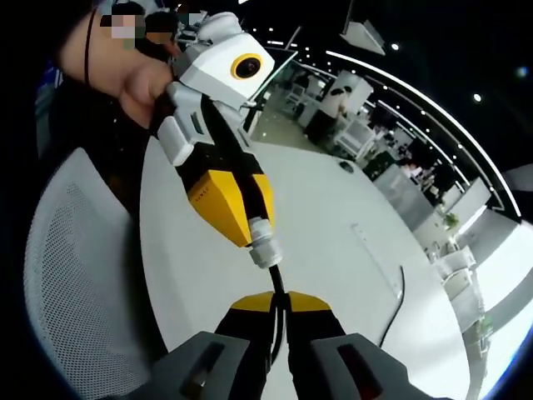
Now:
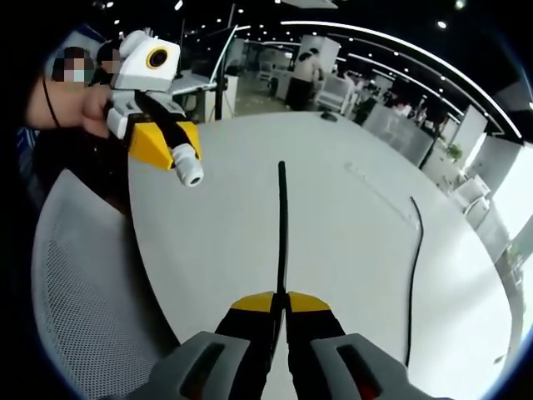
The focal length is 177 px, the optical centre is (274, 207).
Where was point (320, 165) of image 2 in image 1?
[330, 220]
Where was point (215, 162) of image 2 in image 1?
hidden
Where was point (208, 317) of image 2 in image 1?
hidden
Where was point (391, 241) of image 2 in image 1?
[373, 306]
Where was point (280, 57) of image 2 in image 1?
[313, 83]
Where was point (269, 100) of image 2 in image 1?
[290, 123]
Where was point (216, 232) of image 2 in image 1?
[225, 269]
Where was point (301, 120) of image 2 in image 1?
[322, 164]
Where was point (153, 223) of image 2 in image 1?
[162, 238]
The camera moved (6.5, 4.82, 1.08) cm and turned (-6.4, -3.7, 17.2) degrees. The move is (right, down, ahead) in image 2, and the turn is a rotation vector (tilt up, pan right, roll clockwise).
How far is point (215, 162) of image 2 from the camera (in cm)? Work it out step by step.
Same point in image 1: hidden, so can't triangulate
Estimated depth ≈ 41.7 cm
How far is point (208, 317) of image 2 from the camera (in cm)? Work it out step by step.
Same point in image 1: hidden, so can't triangulate
Estimated depth ≈ 19.3 cm
